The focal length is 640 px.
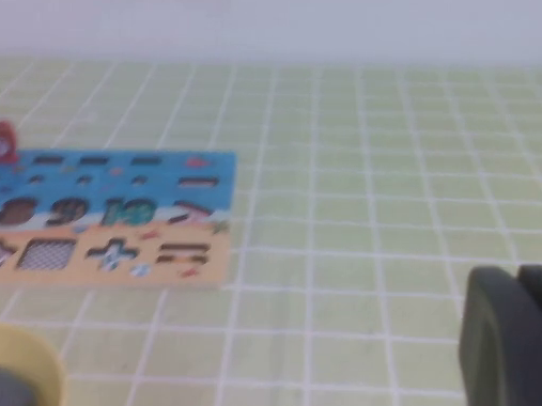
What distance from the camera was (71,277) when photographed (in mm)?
437

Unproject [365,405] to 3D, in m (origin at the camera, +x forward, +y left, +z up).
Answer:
(0.348, -0.050, -0.108)

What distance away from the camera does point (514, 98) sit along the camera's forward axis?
681 mm

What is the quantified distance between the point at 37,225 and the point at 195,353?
0.598 ft

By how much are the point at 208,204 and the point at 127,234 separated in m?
0.07

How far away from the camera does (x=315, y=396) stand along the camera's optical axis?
353 mm

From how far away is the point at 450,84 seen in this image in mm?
713

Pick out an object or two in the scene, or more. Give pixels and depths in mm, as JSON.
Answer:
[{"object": "yellow bowl", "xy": [44, 369], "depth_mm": 320}]

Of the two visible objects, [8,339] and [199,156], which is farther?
[199,156]

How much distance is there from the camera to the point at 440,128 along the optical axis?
62.4 centimetres

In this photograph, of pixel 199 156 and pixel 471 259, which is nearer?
pixel 471 259

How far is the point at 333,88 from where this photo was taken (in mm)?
710

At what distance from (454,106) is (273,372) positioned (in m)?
0.40

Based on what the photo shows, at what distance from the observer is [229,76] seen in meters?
0.74

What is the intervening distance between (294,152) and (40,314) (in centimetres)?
27.0

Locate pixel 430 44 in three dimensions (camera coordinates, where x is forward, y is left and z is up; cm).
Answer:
(75.5, -18.6, 18.6)

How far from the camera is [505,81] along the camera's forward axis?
2.353ft

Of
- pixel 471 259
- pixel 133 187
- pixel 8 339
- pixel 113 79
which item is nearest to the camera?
pixel 8 339
